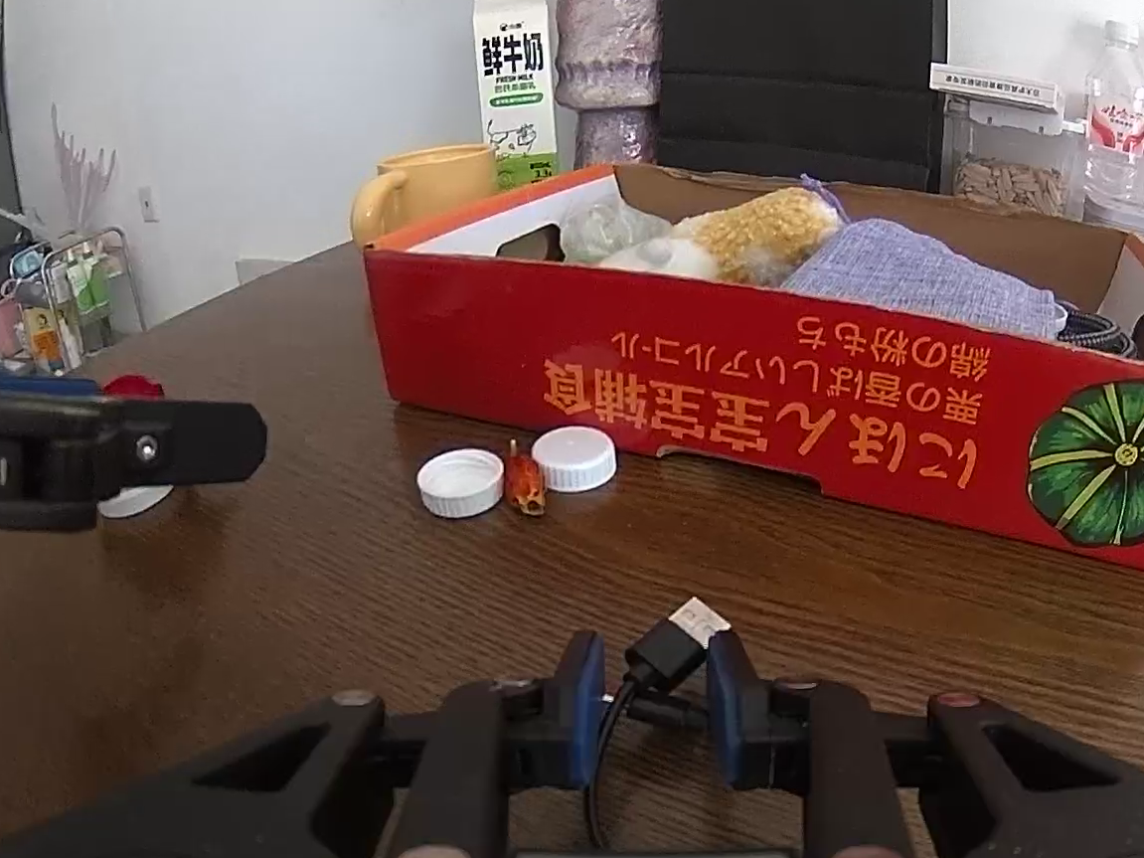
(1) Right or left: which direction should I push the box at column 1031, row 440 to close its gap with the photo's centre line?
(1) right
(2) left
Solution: 2
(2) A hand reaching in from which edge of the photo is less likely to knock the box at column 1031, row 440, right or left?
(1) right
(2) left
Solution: 2
